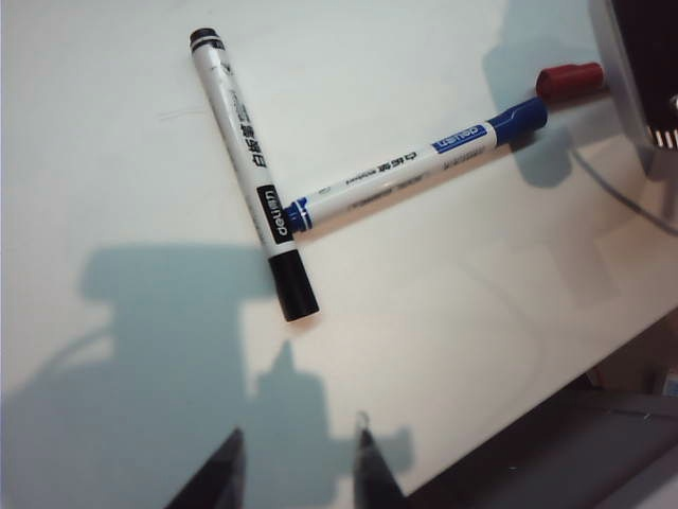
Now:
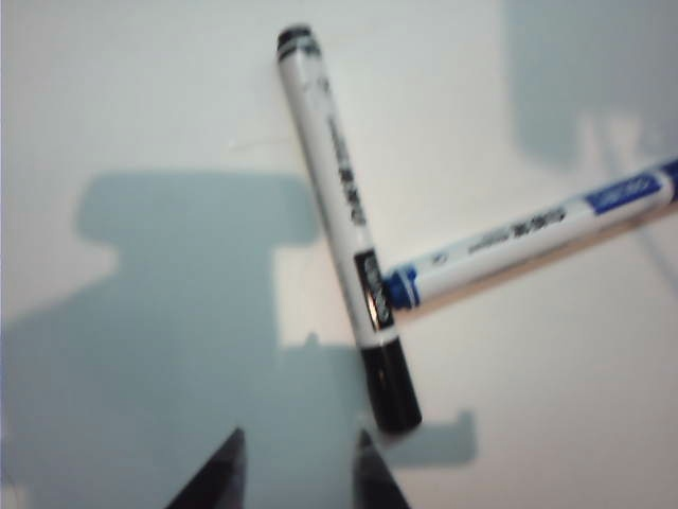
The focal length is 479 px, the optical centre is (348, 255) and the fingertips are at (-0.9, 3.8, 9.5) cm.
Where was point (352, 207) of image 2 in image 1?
[253, 153]
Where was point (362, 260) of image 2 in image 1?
[263, 191]
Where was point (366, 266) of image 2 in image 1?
[266, 196]
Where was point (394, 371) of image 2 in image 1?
[294, 274]
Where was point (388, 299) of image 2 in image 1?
[286, 222]
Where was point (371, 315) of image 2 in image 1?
[273, 232]
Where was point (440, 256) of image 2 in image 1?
[324, 188]
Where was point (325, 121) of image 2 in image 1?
[229, 93]
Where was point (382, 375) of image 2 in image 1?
[285, 277]
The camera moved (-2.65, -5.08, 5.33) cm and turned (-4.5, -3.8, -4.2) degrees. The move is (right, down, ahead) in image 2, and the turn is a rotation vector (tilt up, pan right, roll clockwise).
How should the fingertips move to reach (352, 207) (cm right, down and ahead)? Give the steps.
Match in image 1: (253, 153)
Lens distortion: small
With the camera's turn undone = (253, 153) rotated by (4.5, 3.8, 4.2) degrees = (293, 109)
Parallax in y = 109 − 207 = -98 px
Pixels from centre = 109 − 255 = -146 px
Depth = (focal length × move down − pixels from centre × move ahead) / parallax = (479 × (-5.08) − (-146) × 5.33) / (-98) = (-2433.32 − (-778.18)) / (-98) = -1655.14 / (-98) = 16.9 cm
Right of the camera = (x − centre x) × depth / focal length = (352 − 348) × 16.9 / 479 = 0.1 cm
Down from the camera = (y − centre y) × depth / focal length = (207 − 255) × 16.9 / 479 = -1.7 cm
From the fingertips = (right, down, depth) − fingertips = (0.1, -1.7, 16.9) − (-0.9, 3.8, 9.5) = (1.0, -5.5, 7.4) cm
Between the fingers? no
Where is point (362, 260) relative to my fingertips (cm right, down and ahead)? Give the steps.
Match in image 1: (263, 191)
Lens distortion: small
With the camera's turn undone = (263, 191) rotated by (4.5, 3.8, 4.2) degrees = (301, 148)
Parallax in y = 148 − 260 = -112 px
Pixels from centre = 148 − 255 = -107 px
Depth = (focal length × move down − pixels from centre × move ahead) / parallax = (479 × (-5.08) − (-107) × 5.33) / (-112) = (-2433.32 − (-570.31)) / (-112) = -1863.01 / (-112) = 16.6 cm
Right of the camera = (x − centre x) × depth / focal length = (362 − 348) × 16.6 / 479 = 0.5 cm
Down from the camera = (y − centre y) × depth / focal length = (260 − 255) × 16.6 / 479 = 0.2 cm
From the fingertips = (right, down, depth) − fingertips = (0.5, 0.2, 16.6) − (-0.9, 3.8, 9.5) = (1.4, -3.6, 7.1) cm
Between the fingers? no
